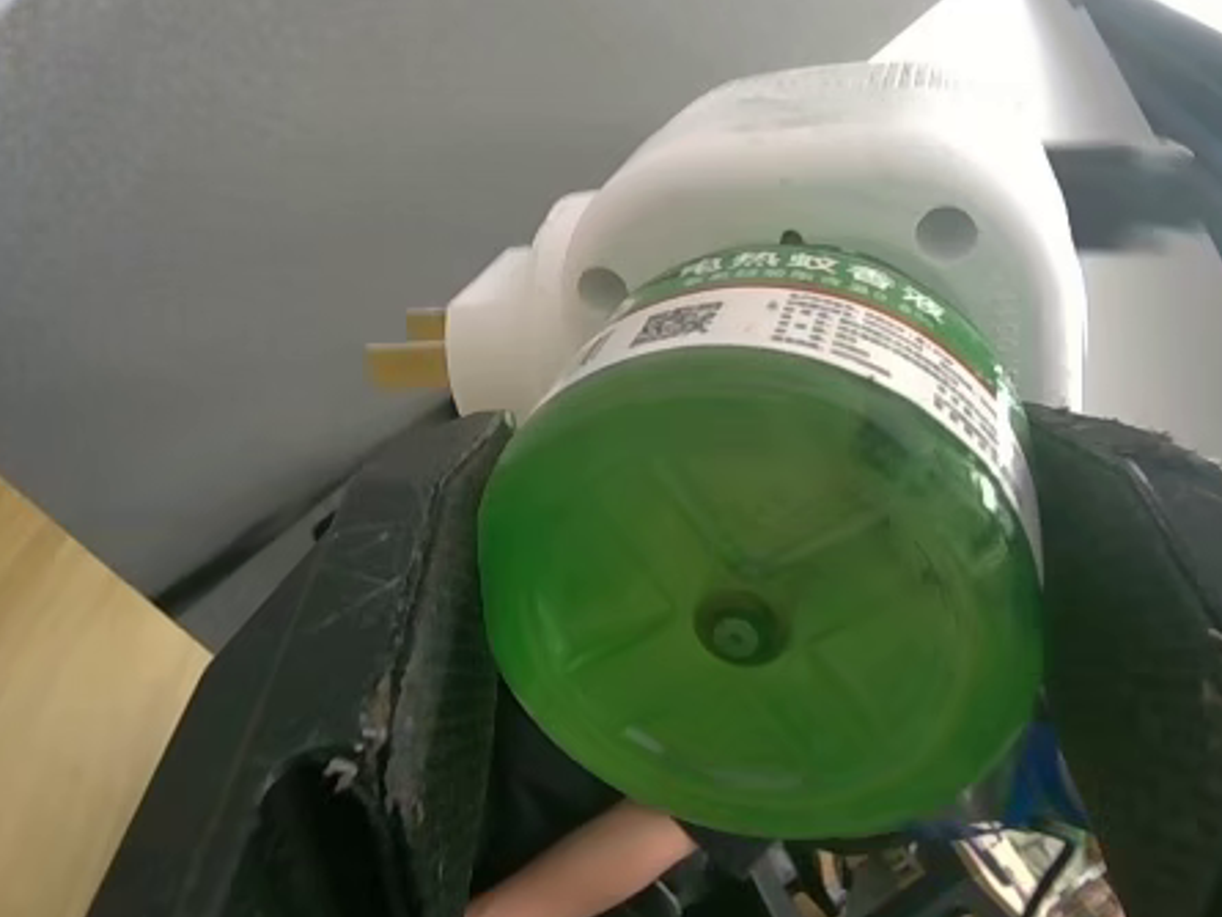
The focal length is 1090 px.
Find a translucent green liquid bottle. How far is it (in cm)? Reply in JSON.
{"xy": [759, 528], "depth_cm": 8.1}
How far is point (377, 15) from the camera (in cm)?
74.7
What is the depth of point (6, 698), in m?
0.402
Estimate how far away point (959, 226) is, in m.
0.112
